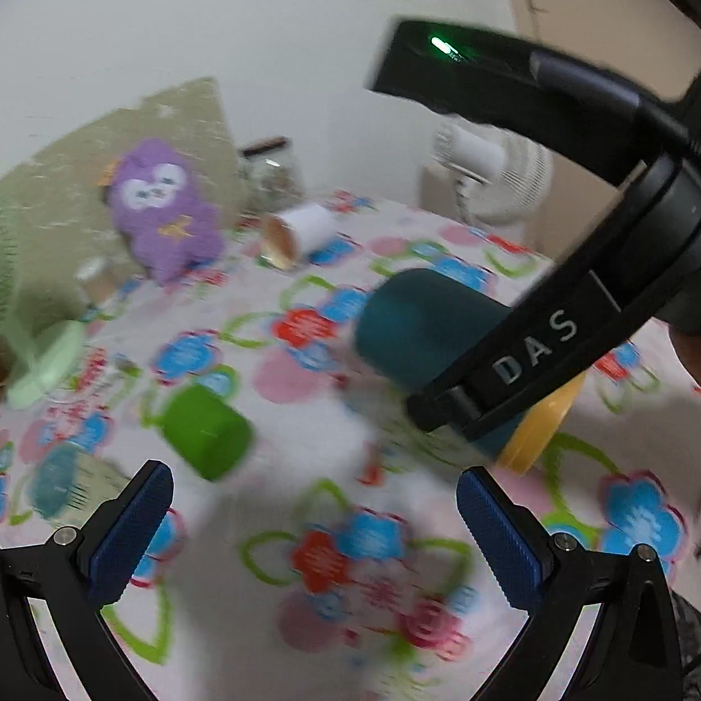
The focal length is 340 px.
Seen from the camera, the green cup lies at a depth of 20.0 centimeters.
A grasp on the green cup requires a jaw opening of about 6.2 centimeters.
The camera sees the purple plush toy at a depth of 40.0 centimeters.
